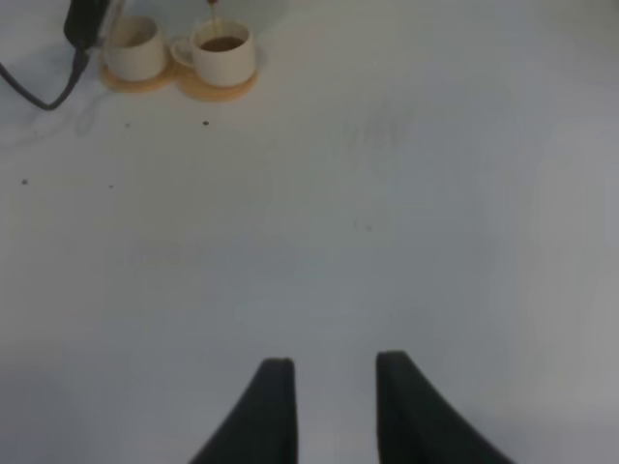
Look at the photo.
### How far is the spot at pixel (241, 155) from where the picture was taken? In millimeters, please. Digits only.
481

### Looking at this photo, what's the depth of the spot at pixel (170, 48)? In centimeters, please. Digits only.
54.5

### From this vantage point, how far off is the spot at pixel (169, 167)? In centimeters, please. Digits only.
47.3

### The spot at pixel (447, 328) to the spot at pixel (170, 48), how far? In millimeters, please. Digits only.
360

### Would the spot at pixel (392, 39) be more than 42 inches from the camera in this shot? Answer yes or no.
no

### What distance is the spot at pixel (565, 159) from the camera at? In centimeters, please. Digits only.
46.9

